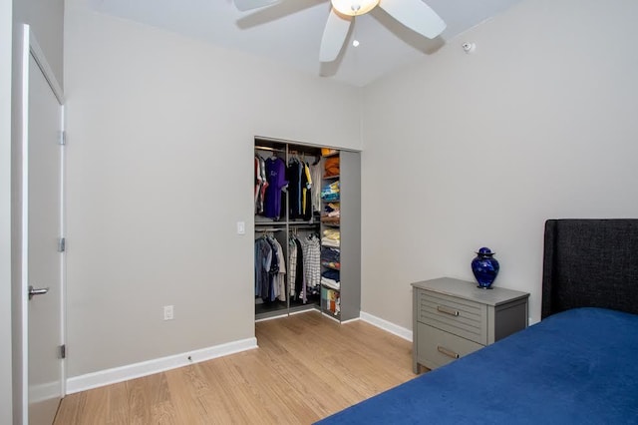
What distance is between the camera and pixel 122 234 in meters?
2.35

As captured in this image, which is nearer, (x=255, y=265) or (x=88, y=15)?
(x=88, y=15)

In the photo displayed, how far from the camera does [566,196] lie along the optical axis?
6.50 ft

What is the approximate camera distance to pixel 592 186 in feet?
6.14

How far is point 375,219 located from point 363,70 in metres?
1.58

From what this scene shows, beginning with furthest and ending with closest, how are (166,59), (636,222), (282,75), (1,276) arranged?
(282,75)
(166,59)
(636,222)
(1,276)

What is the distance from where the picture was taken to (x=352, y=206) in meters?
3.57

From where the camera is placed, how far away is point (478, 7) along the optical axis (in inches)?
87.9

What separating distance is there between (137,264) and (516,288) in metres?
2.84

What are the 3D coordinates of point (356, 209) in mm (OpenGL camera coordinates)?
(433, 40, -3602)

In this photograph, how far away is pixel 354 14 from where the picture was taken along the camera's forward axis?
1652 millimetres

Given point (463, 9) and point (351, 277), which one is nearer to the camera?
point (463, 9)

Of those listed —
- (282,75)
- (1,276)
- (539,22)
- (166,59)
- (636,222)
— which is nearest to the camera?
(1,276)

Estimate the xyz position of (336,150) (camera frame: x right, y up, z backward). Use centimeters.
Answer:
(20, 71, -354)

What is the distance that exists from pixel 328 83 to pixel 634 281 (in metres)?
2.93

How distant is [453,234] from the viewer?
2.67 m

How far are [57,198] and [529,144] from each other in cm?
320

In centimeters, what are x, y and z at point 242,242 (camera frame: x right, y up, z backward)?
(-70, -28, -286)

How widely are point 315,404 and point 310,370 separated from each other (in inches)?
17.1

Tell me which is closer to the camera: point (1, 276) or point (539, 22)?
point (1, 276)

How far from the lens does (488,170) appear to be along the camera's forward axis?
241 centimetres

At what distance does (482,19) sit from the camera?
2.38 metres

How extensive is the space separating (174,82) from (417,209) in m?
2.40
